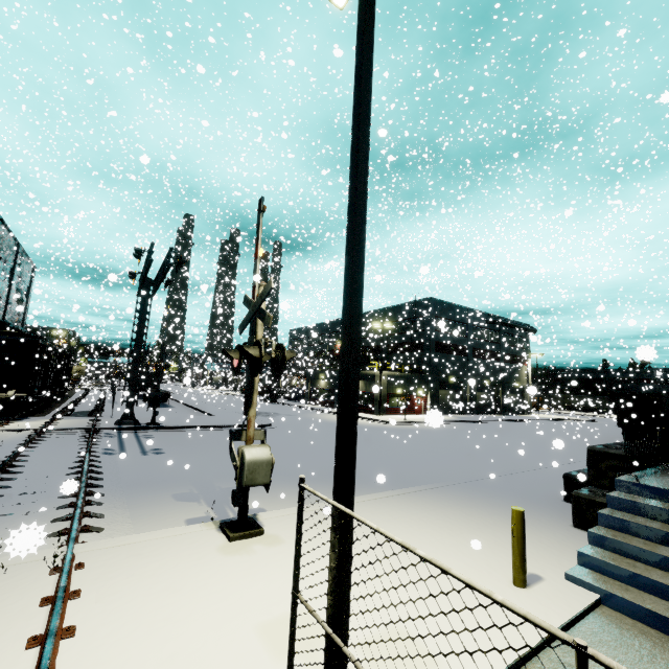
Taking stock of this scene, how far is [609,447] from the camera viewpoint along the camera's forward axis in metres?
8.57

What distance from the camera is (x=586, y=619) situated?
485 cm

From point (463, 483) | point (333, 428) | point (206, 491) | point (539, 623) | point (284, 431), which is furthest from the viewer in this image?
point (333, 428)

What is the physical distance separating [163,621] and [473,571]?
4803 mm

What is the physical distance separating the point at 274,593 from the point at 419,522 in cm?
412

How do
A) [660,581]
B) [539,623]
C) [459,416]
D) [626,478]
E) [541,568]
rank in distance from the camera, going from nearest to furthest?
[539,623] < [660,581] < [541,568] < [626,478] < [459,416]

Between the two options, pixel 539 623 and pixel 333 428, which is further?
pixel 333 428

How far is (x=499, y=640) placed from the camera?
416 cm

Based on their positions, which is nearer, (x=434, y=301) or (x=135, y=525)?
(x=135, y=525)

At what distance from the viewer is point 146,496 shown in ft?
30.3

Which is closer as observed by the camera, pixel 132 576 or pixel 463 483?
pixel 132 576

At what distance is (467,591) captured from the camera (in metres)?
5.17

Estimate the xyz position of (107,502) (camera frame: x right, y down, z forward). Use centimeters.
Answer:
(-564, 417, 830)

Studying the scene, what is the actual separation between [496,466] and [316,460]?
828 cm

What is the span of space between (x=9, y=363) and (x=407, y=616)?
2541 cm

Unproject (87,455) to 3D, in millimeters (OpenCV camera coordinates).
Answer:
(-8713, 4255, 11789)

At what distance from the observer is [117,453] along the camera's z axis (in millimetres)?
13984

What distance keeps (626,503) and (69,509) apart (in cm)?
1181

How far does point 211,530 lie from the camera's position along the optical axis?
6746 millimetres

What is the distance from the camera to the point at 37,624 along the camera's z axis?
4004 mm

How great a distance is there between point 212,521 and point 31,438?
12665mm

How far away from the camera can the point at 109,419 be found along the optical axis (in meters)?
21.9

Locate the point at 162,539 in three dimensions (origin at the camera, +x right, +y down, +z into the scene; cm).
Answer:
(-321, 384, 625)
